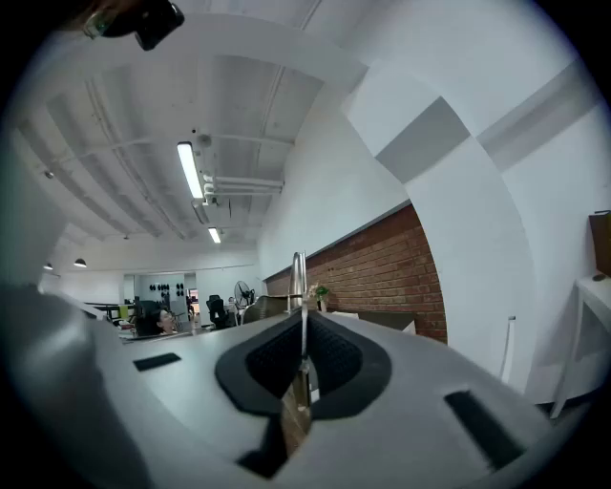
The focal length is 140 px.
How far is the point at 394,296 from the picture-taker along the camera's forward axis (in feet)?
2.968

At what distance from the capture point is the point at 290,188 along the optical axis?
2130mm

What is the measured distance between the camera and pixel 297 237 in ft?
6.677

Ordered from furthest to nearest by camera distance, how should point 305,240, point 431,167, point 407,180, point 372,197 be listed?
point 305,240
point 372,197
point 407,180
point 431,167

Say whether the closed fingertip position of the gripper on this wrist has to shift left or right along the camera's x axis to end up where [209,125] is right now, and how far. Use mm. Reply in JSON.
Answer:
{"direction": "left", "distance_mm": 1276}

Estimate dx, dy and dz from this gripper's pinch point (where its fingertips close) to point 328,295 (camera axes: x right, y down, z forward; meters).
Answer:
(0.283, 0.621, 1.547)

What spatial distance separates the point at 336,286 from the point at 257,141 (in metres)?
2.280

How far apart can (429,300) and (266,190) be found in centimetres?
258.0

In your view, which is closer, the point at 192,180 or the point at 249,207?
the point at 192,180

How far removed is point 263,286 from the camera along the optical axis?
17.545ft

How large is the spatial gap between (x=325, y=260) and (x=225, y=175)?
2.376 m

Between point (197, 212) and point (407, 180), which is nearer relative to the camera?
point (407, 180)

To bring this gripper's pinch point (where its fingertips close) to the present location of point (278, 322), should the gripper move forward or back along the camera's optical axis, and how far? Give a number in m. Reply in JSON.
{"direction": "back", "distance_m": 0.023}

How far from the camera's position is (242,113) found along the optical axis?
1384 millimetres

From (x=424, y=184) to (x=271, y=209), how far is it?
3.034m

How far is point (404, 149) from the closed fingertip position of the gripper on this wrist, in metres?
0.767

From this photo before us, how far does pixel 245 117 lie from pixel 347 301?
251.4 cm

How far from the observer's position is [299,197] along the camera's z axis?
1891mm

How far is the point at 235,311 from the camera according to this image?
13.649 feet

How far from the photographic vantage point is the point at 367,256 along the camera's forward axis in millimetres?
1134

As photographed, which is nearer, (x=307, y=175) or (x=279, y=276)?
(x=307, y=175)

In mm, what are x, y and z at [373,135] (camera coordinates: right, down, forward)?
(336, -518, 583)

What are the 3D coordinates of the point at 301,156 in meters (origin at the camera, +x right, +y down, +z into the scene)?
(-0.063, -1.111, 1.757)

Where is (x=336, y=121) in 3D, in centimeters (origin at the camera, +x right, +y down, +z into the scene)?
(28.0, -108.2, 108.9)

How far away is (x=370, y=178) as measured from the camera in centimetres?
88.2

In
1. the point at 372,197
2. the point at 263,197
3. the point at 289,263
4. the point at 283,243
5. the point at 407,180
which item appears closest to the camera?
the point at 407,180

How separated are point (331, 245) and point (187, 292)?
272.53 inches
